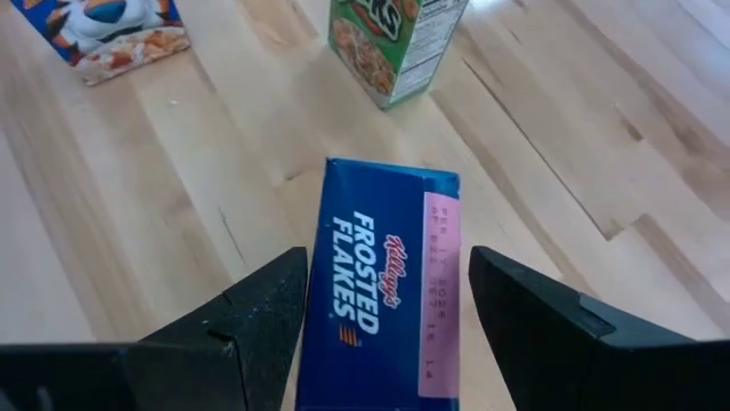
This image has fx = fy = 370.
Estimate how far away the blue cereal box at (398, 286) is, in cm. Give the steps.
Actual size ≈ 4.0 cm
Edges: (310, 284), (457, 288)
Size in pixels = sqrt((457 - 310)^2 + (288 - 284)^2) = 147 px
Depth = focal length * actual size / size in pixels = 370 * 4.0 / 147 = 10.1 cm
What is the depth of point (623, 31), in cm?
31.9
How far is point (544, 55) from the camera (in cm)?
29.9
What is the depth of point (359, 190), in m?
0.11
